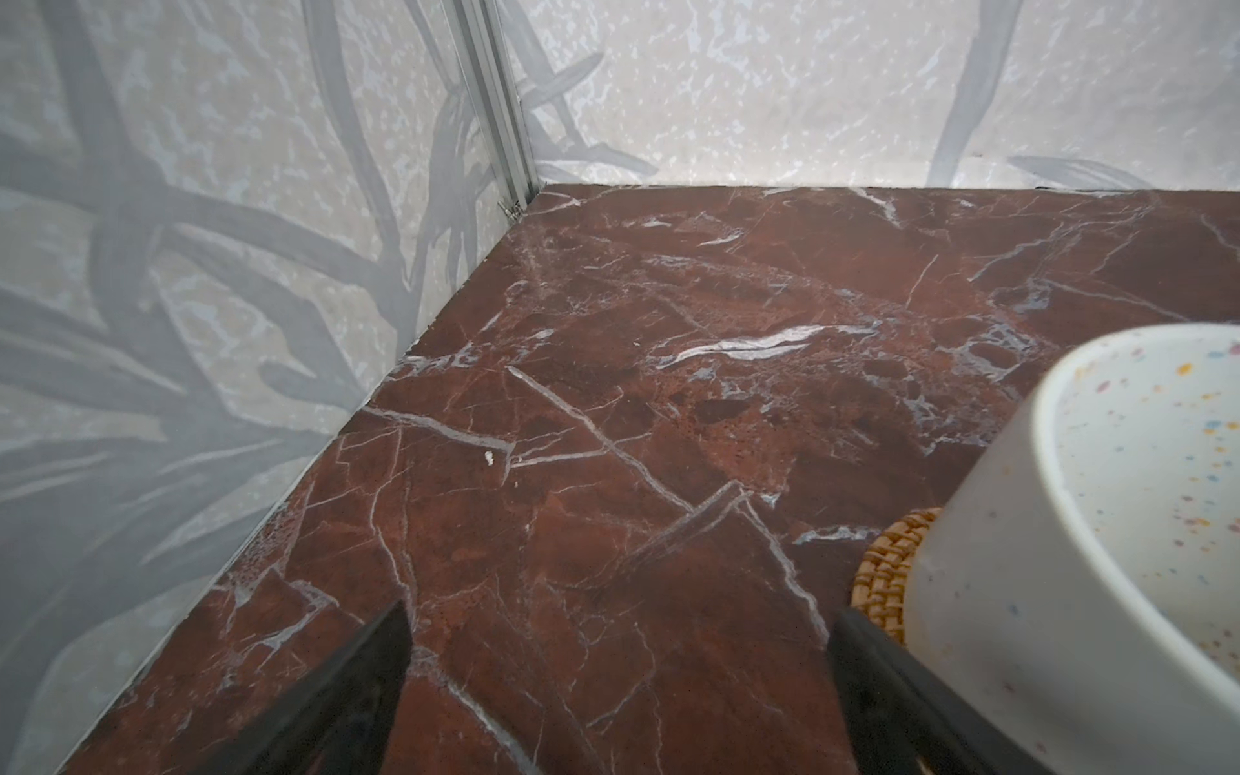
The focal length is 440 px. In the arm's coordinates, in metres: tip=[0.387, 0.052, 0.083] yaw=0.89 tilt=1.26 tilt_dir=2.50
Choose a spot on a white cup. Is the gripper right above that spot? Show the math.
White cup: at (1073, 537)
Where the gripper would land: (644, 711)
Gap right in the image ≈ 0.078 m
Gap up in the image ≈ 0.001 m
Image right, in the arm's axes = (cos(yaw), sin(yaw)) = (cos(0.89), sin(0.89)) = (0.629, 0.777)
Image up, in the arm's axes = (-sin(yaw), cos(yaw)) = (-0.777, 0.629)
Move = gap right × image right + gap up × image up = 0.078 × (0.629, 0.777) + 0.001 × (-0.777, 0.629) = (0.048, 0.061) m
Goal = tip + move = (0.387, 0.052) + (0.048, 0.061) = (0.435, 0.113) m
Distance to move = √(0.048² + 0.061²) = 0.078 m
Lined up (within 0.02 m)? 0.078 ≥ 0.02, so no
